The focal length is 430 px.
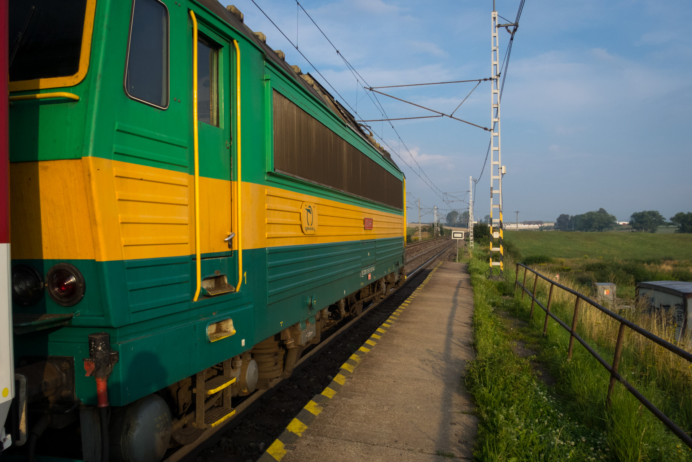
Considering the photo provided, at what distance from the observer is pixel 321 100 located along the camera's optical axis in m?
5.98

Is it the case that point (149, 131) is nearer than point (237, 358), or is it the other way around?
point (149, 131)

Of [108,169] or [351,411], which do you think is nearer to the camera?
[108,169]

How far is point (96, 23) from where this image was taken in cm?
244

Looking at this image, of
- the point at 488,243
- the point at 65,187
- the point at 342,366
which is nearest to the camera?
the point at 65,187

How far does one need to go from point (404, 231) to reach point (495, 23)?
8933 mm

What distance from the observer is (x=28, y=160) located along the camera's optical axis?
242 cm

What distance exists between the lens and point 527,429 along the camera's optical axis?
380 centimetres

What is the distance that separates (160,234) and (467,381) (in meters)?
4.21

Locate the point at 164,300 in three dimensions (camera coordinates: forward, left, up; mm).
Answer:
(2783, 1183, -455)

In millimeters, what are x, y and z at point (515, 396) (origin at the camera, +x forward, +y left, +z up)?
(4582, -1817, -1770)

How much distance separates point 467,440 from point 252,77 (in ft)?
12.7

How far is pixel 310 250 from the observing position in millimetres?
5090

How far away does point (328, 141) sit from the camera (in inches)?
245

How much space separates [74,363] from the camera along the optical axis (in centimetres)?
249

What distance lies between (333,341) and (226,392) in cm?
400

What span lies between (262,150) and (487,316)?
272 inches

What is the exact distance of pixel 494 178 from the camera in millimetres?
16375

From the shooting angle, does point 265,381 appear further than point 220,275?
Yes

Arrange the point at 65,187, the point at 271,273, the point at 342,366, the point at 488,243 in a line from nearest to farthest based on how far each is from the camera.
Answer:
the point at 65,187
the point at 271,273
the point at 342,366
the point at 488,243

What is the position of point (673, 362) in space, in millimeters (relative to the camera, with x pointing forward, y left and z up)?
(5926, -4541, -1819)

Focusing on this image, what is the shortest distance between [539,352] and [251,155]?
5.83m

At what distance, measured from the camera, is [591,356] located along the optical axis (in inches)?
246
